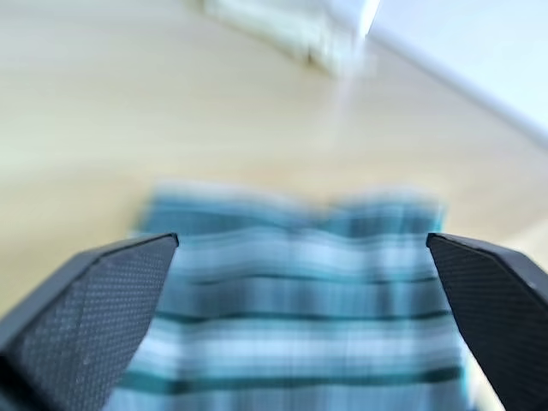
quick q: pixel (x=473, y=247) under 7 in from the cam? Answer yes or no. Yes.
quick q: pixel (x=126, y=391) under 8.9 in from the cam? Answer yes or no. Yes.
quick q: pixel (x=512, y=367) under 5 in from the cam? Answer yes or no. Yes.
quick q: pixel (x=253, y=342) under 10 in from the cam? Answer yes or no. Yes.
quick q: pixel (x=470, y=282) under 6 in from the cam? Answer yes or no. Yes.
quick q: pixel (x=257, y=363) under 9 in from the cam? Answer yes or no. Yes.
